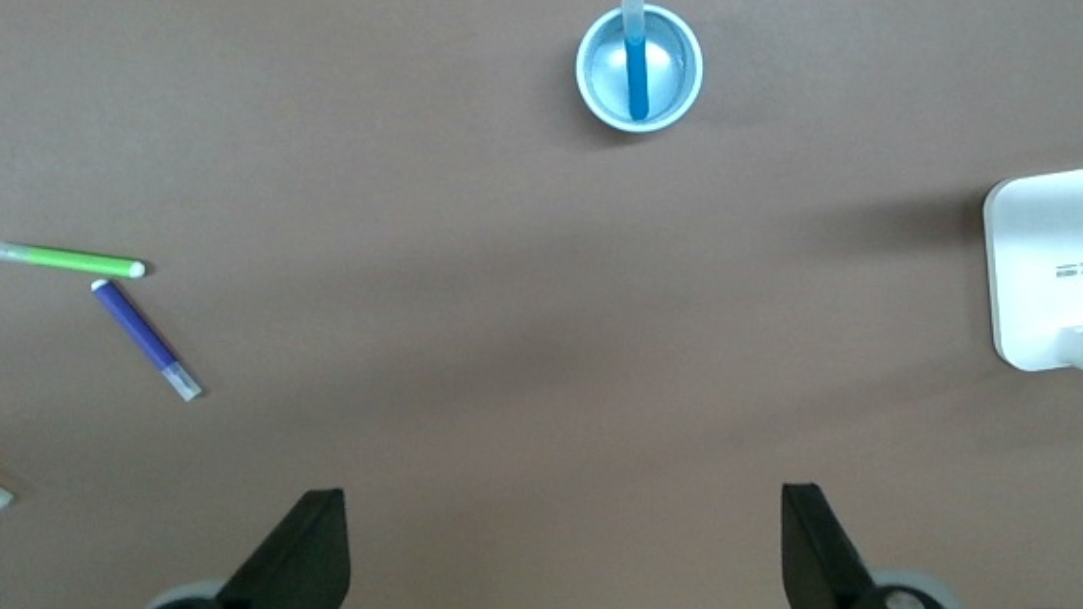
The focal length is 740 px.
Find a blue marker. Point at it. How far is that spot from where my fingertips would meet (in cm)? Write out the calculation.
Where the fingertips would meet: pixel (565, 497), depth: about 16.4 cm
Blue marker: pixel (111, 297), depth: about 65.0 cm
Ahead = object depth - fingertip depth = 65.0 - 16.4 = 48.6 cm
Right of the fingertips: about -43.7 cm
Down from the fingertips: about 0.1 cm
Straight-line distance = sqrt(ahead^2 + right^2 + down^2) = sqrt(48.6^2 + (-43.7)^2 + 0.1^2) = 65.4 cm
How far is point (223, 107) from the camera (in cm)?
63.8
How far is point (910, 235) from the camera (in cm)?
63.6
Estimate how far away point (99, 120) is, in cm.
64.3
